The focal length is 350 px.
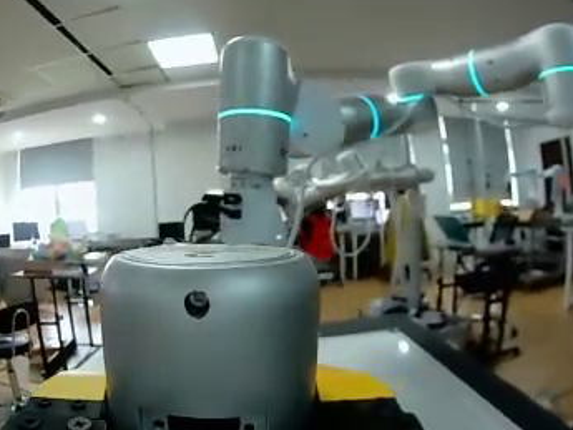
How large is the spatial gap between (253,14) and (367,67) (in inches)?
68.74

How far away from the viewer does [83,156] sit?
4382 mm

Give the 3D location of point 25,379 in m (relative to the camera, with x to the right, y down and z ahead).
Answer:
(-1.638, 1.102, 1.636)

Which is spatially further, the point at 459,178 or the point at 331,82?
the point at 459,178

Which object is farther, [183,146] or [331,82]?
[183,146]

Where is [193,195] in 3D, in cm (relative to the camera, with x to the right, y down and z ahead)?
(-126.7, -27.5, 469.9)

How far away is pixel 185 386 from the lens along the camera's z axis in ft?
0.207

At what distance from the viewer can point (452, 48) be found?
3287 mm

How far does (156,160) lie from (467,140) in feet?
14.559

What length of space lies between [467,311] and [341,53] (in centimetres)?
280.2

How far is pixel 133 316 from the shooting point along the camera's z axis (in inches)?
2.56

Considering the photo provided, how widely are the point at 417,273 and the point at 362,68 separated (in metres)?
2.643

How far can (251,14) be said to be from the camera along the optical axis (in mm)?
2569

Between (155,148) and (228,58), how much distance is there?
457.8cm

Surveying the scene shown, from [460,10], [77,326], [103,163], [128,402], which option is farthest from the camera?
[103,163]

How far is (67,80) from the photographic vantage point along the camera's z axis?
120.72 inches

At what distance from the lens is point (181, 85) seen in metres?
3.668

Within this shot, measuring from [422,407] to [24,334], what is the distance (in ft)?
6.040

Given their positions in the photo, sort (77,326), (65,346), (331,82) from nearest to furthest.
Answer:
(65,346)
(77,326)
(331,82)

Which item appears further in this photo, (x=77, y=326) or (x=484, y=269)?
(x=77, y=326)

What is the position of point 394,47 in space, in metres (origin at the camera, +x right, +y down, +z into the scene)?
(1.209, -1.740, 3.310)

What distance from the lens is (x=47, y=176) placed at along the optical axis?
167.31 inches

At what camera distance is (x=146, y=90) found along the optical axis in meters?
3.648
